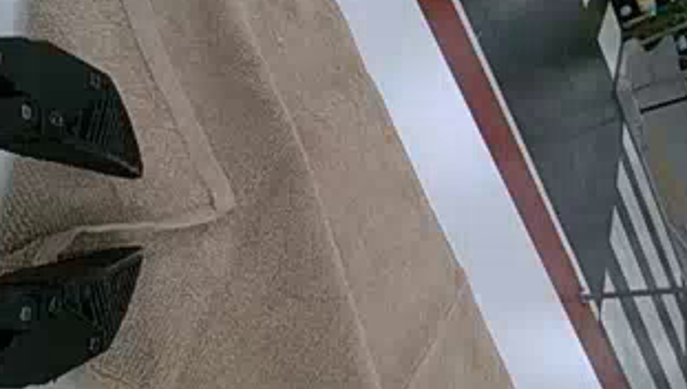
<question>How far from the camera would you say point <414, 292> is?
a) 16 cm b) 8 cm c) 3 cm d) 36 cm</question>
<answer>d</answer>
<question>How far is point <321, 155> from me, looking through this camera?
a) 17 cm b) 32 cm</question>
<answer>b</answer>
<question>Determine the distance from point <526, 171> to point <659, 299>.
a) 540 cm b) 188 cm c) 318 cm</question>
<answer>c</answer>
<question>Distance from camera to point <571, 40>: does it exceed 270 cm?
a) No b) Yes</question>
<answer>b</answer>
